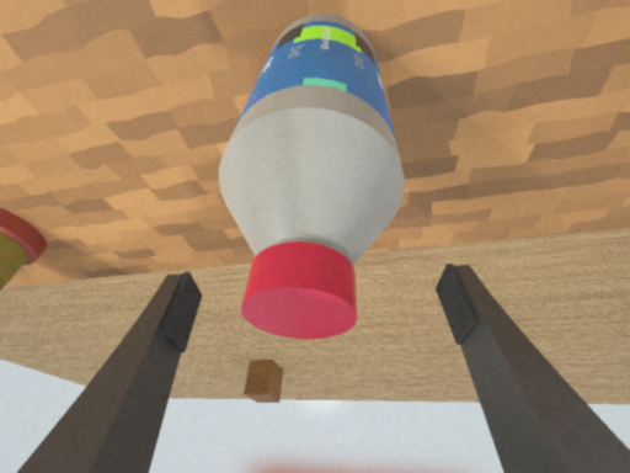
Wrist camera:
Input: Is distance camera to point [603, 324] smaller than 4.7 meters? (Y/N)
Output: Y
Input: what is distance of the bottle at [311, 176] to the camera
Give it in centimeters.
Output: It's 8 centimeters away.
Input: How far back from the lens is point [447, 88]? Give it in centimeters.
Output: Looks like 17 centimeters.
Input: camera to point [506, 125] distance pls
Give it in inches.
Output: Around 7 inches.
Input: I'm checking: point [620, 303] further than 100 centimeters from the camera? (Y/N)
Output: Y
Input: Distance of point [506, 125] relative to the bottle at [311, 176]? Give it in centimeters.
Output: approx 18 centimeters
